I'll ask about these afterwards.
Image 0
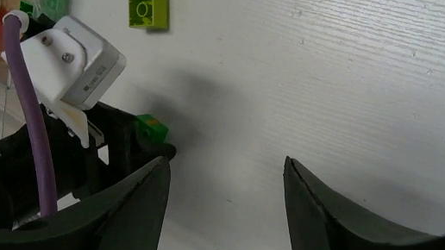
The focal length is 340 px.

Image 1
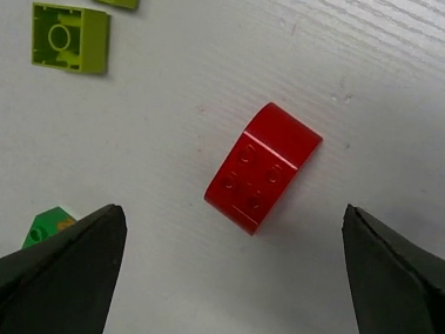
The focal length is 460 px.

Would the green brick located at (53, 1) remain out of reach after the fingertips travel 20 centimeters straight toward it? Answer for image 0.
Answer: Yes
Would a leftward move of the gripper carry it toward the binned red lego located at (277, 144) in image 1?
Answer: No
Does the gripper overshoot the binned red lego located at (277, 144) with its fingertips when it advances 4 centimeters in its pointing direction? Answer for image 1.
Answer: No
